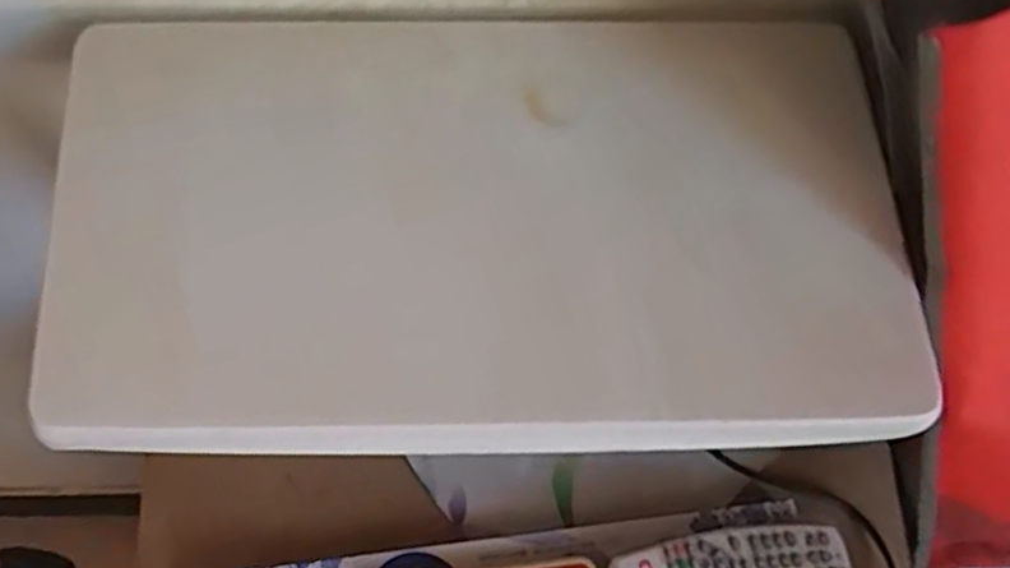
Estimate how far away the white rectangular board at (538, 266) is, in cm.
37.2
